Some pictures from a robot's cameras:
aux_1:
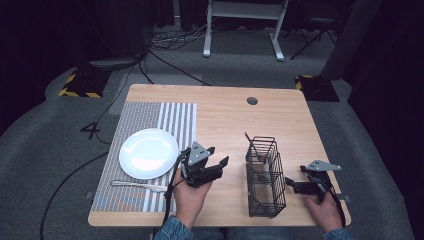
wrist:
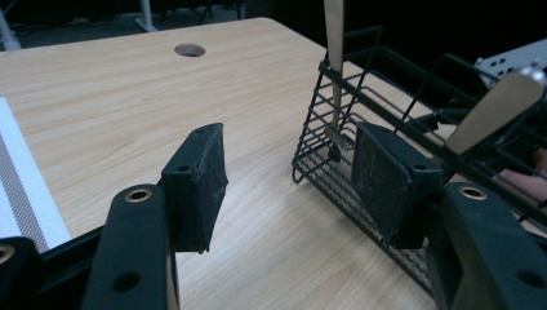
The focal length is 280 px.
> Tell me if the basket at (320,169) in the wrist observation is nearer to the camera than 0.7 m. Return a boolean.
true
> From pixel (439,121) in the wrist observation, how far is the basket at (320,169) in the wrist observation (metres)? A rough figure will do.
Around 0.19 m.
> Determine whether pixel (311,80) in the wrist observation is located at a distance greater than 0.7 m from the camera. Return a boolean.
false
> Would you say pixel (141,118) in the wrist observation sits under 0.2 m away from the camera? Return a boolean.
false
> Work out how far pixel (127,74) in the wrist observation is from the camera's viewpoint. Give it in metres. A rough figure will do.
Roughly 0.38 m.
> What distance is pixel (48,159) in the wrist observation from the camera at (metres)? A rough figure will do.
Looks like 0.26 m.
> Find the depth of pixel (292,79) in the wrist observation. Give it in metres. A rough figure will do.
Close to 0.45 m.
